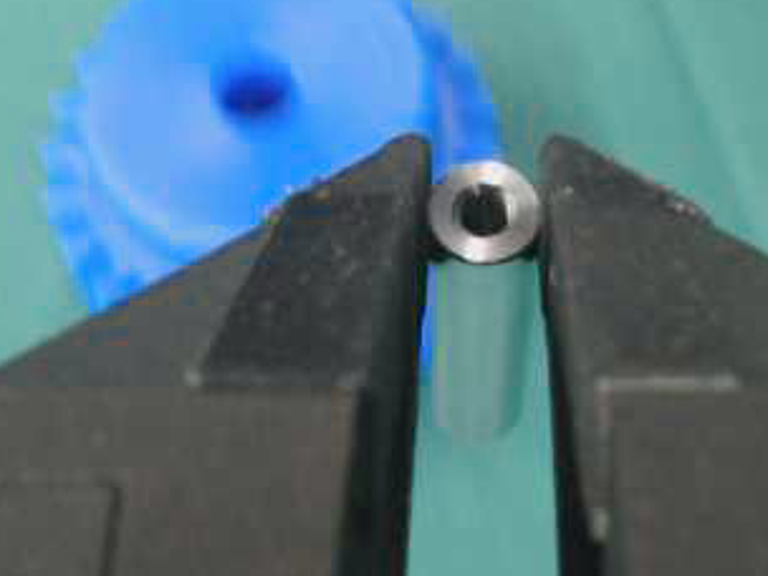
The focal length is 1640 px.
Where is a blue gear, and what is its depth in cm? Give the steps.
Pixel: (258, 66)
Edges: (46, 175), (440, 23)
Span in the image = sqrt((440 - 46)**2 + (175 - 23)**2) = 422 px
Real span ~ 7.4 cm
Depth = focal length * real span / span in the image = 1640 * 7.4 / 422 = 28.8 cm
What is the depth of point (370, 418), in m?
0.105
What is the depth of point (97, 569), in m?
0.079
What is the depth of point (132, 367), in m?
0.097
